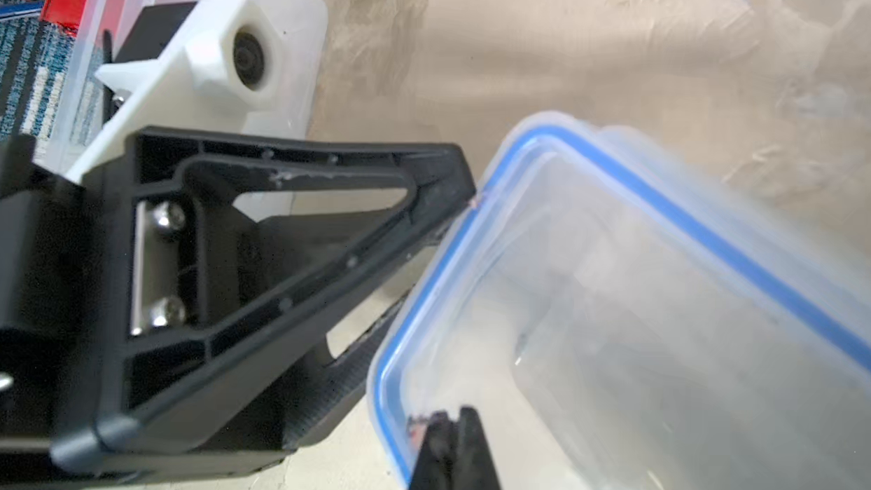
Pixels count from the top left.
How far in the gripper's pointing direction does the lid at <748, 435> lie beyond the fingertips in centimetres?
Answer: 1.4 cm
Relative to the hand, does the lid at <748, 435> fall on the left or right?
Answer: right
